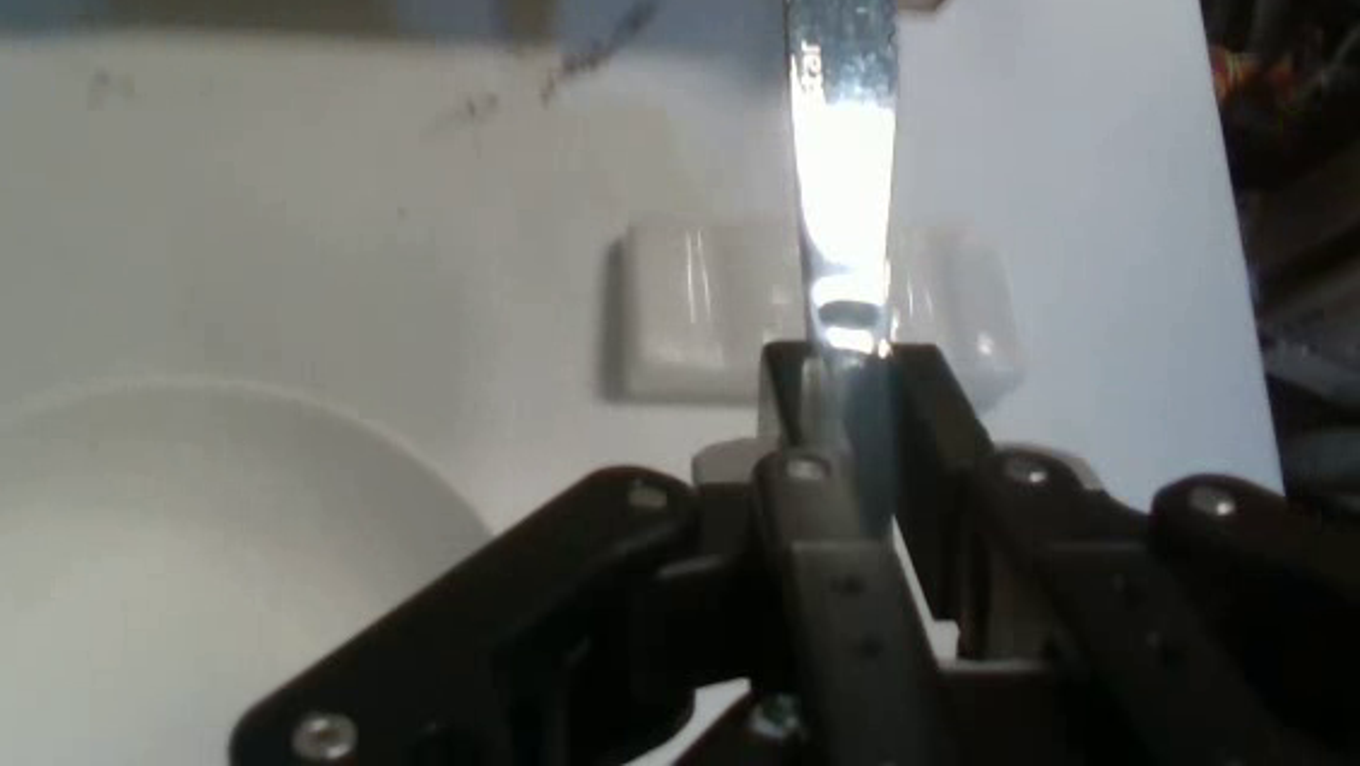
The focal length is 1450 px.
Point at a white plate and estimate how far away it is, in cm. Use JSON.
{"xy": [111, 562], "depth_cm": 33.7}
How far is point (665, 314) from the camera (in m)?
0.366
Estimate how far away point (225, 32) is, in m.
0.399
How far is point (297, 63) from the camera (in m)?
0.398
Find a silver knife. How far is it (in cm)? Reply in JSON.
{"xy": [843, 61], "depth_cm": 18.8}
